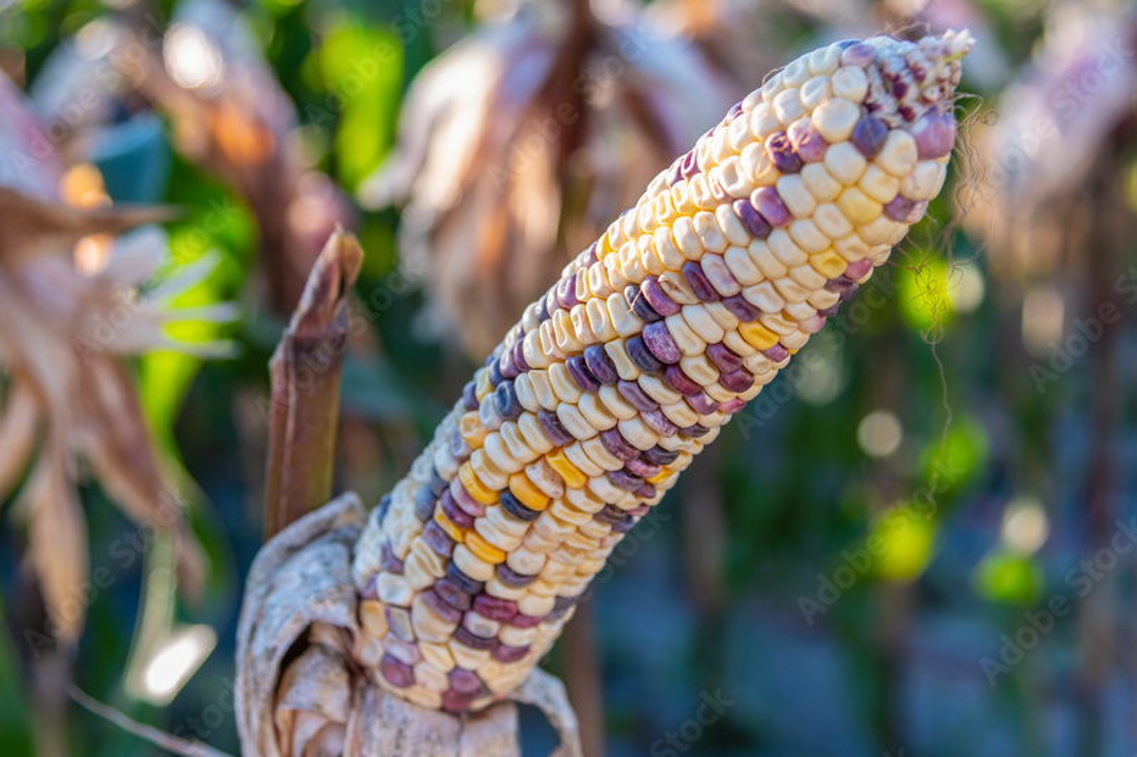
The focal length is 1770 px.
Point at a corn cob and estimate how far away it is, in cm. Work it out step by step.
Location: (648, 361)
Opposite edges: (372, 672), (965, 33)
Apparent size = √((965 − 372)² + (672 − 33)²) = 872 px
Actual size ≈ 16.0 cm
Depth = focal length × actual size / apparent size = 1770 × 16.0 / 872 = 32.5 cm
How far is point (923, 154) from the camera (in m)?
0.30
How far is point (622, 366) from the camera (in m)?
0.32
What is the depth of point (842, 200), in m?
0.30
